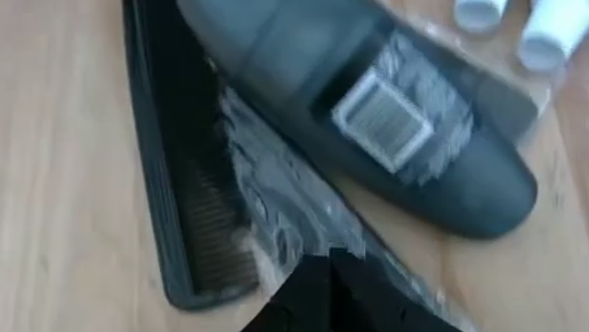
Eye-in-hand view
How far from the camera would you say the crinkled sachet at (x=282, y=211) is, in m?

0.126 metres

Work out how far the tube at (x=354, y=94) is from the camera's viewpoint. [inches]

4.2 inches

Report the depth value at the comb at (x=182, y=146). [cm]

13.5 centimetres

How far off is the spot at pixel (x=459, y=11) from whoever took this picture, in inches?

5.6 inches

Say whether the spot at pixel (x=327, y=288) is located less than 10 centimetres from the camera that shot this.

yes

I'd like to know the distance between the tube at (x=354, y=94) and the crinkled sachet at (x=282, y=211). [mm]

41 millimetres

